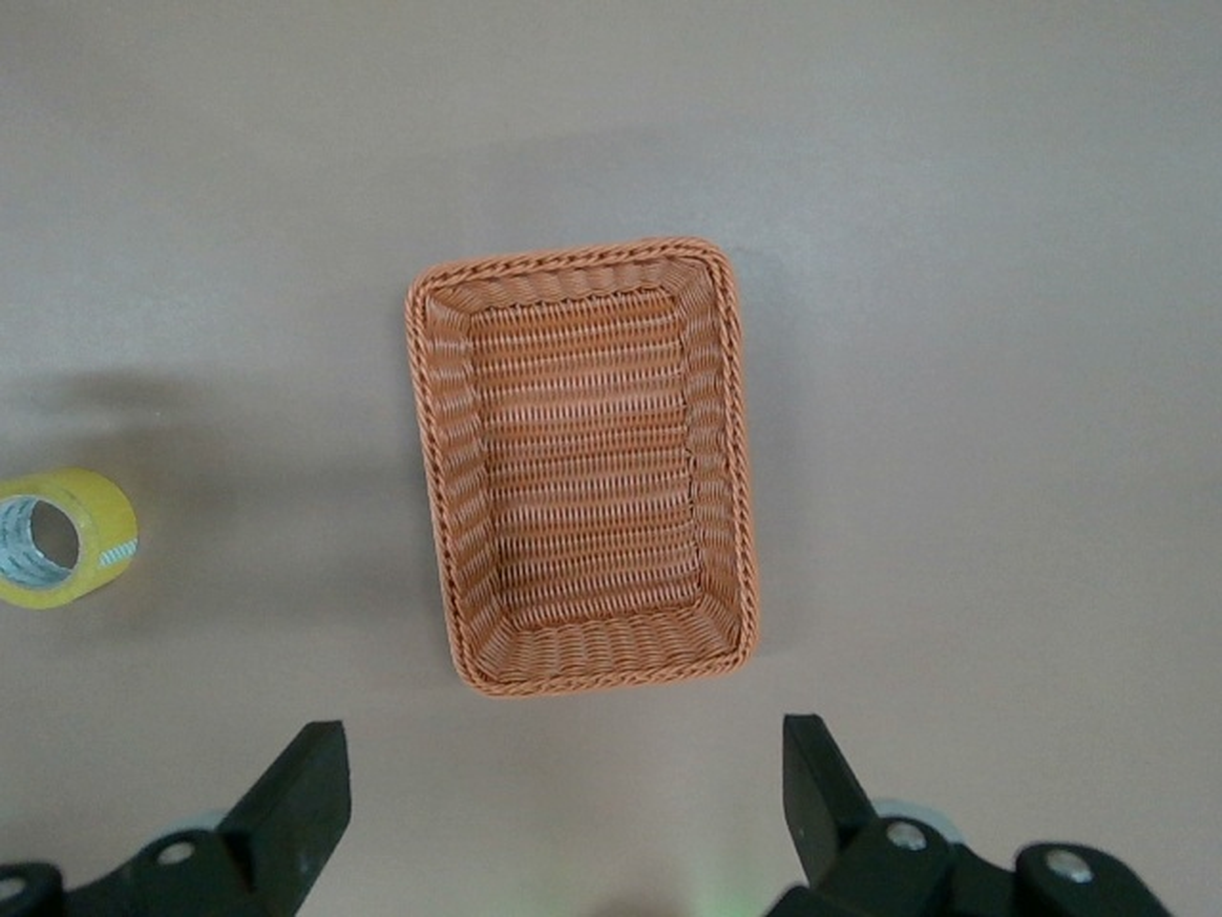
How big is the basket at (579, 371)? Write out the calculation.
Real span ≈ 33.8 cm
Opposite edges: (564, 250), (612, 685)
Apparent span = √((612 - 564)² + (685 - 250)²) = 438 px
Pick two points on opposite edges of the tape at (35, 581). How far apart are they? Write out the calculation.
Real span ≈ 11.0 cm
Opposite edges: (68, 469), (68, 602)
Apparent span = 602 - 469 = 133 px
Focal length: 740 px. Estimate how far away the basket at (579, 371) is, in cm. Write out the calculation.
Depth = focal length · real span / apparent span = 740 · 33.8 / 438 = 57.1 cm
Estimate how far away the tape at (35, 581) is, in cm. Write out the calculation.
Depth = focal length · real span / apparent span = 740 · 11.0 / 133 = 61.2 cm
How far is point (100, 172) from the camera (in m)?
0.586
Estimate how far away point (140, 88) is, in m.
0.575
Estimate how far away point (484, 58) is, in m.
0.570
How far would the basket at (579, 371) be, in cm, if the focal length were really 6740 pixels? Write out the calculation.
Depth = focal length · real span / apparent span = 6740 · 33.8 / 438 = 520.1 cm
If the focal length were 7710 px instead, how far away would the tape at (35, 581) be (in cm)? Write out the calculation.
Depth = focal length · real span / apparent span = 7710 · 11.0 / 133 = 637.7 cm
